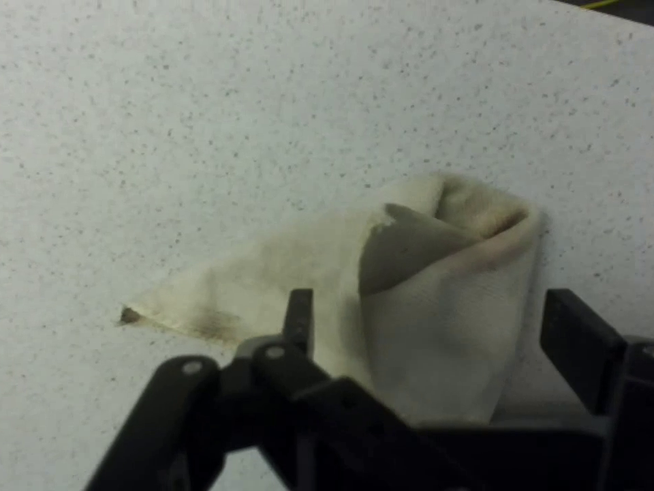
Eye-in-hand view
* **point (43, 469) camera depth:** 13 in.
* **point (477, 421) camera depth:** 10 in.
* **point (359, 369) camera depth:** 9 in.
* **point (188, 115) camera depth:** 10 in.
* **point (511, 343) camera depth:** 10 in.
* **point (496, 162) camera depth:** 9 in.
